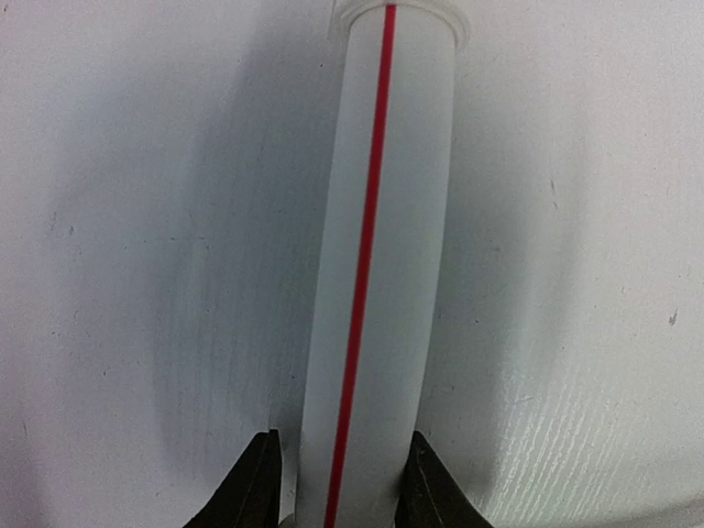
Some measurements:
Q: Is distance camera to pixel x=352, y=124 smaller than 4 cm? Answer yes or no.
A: no
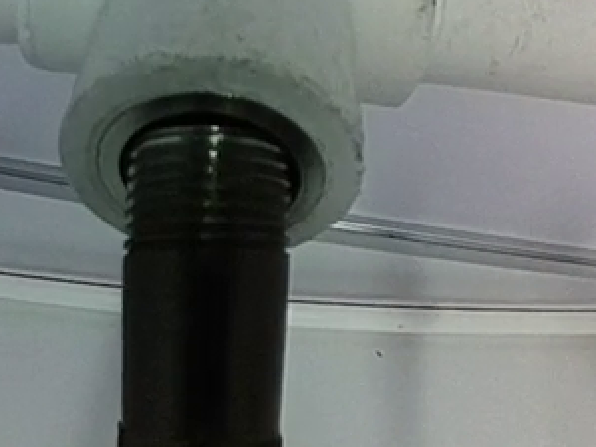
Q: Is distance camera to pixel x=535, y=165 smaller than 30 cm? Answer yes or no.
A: no
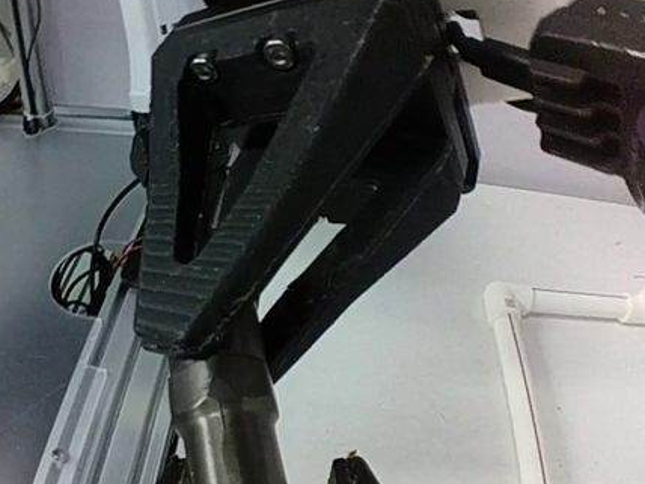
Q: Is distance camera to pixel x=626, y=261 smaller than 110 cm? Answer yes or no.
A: yes
